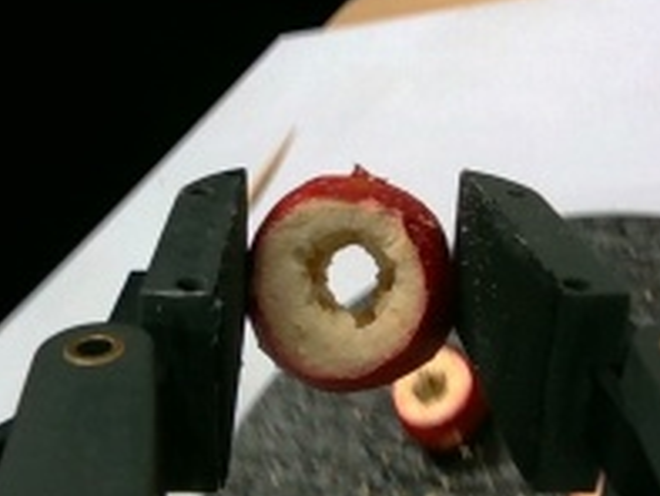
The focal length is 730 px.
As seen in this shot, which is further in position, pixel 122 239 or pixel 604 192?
pixel 122 239

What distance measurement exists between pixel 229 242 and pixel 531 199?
0.040 meters

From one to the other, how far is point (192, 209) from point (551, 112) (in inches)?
11.07

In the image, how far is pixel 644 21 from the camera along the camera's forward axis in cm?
35.3

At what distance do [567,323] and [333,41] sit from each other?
1.693 ft

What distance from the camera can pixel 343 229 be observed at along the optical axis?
9.9 cm

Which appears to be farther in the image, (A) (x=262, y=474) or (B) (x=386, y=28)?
(B) (x=386, y=28)

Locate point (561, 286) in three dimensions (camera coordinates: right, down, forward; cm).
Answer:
(2.3, 0.4, 7.6)

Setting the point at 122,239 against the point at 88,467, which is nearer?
the point at 88,467

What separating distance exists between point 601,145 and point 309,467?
17.6cm

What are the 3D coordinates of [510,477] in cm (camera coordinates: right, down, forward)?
(5.1, 6.4, 21.3)

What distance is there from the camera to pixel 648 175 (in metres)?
0.279

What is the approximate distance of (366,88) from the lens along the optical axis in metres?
0.470

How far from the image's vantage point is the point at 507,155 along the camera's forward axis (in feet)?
1.105

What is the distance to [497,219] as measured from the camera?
91mm

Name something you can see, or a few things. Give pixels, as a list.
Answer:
- red cored fruit ring (353, 279)

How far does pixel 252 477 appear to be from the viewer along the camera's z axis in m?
0.252

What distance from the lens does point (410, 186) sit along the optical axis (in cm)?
36.2
